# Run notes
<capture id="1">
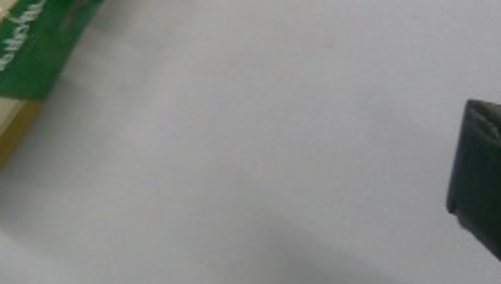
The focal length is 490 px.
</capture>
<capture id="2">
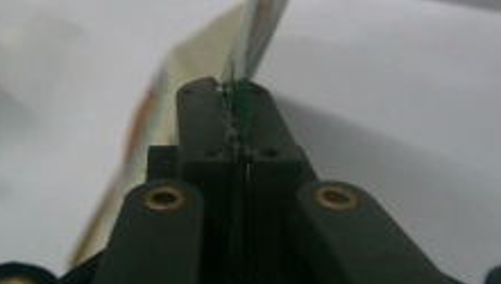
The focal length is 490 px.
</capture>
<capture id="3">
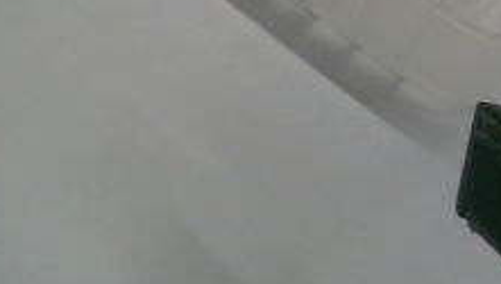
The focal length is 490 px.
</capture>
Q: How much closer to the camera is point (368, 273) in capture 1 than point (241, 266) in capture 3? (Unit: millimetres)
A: 34 millimeters.
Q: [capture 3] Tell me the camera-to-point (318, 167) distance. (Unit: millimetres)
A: ~205 millimeters.
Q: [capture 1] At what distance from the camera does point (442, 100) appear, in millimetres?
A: ~171 millimeters.
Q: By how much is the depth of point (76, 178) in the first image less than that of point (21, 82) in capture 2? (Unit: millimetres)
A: 161 millimeters.
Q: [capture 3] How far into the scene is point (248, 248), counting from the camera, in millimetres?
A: ~186 millimeters.
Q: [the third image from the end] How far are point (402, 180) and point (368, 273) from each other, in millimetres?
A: ~30 millimeters.
